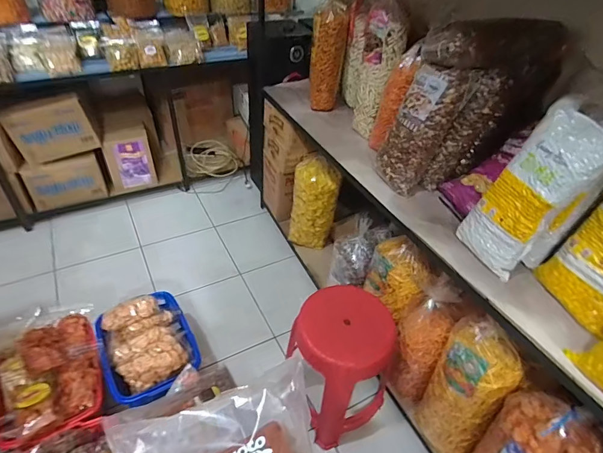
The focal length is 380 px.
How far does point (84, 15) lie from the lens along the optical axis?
2048 millimetres

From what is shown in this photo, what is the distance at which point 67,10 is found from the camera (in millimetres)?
2013

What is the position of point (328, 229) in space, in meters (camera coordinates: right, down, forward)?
(0.137, 0.014, 1.921)

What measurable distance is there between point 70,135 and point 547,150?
2165 millimetres

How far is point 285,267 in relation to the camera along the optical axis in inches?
77.99

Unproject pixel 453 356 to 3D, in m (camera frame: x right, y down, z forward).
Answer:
(0.437, 0.373, 1.082)

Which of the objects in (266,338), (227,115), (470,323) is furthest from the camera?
(227,115)

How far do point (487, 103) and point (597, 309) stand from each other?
2.068ft

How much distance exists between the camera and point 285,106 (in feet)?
5.80

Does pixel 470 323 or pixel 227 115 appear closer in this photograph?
pixel 470 323

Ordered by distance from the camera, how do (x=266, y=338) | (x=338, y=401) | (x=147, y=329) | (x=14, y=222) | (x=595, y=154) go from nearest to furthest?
1. (x=595, y=154)
2. (x=338, y=401)
3. (x=147, y=329)
4. (x=266, y=338)
5. (x=14, y=222)

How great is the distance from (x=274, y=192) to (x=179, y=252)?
0.68 m

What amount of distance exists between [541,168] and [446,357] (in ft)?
1.94

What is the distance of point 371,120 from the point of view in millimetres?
1506

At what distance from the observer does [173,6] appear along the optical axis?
7.505 feet

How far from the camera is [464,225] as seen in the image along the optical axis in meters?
1.07

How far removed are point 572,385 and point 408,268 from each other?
561mm

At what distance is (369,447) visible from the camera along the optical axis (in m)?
1.55

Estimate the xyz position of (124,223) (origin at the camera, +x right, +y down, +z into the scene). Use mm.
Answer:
(-1061, -20, 2259)

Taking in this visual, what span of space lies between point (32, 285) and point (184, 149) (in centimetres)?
123.5

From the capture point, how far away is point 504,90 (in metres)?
1.15

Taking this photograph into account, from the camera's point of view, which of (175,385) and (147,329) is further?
(147,329)

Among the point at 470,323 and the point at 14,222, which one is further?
the point at 14,222
